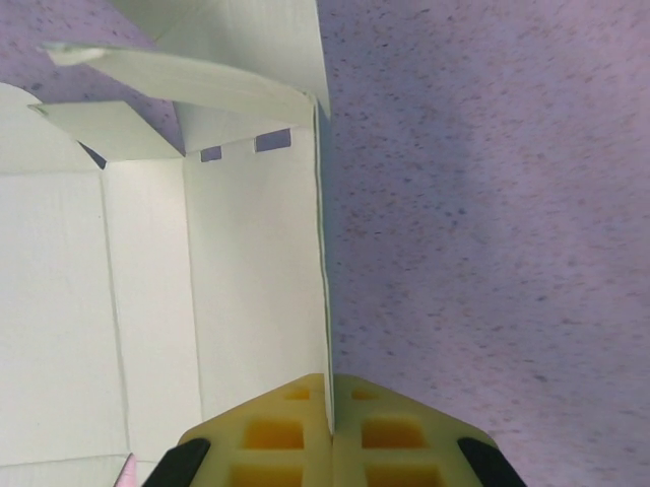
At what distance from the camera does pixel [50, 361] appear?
approximately 17.8 centimetres

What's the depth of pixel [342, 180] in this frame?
approximately 23.7 centimetres

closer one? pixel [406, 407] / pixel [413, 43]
pixel [406, 407]

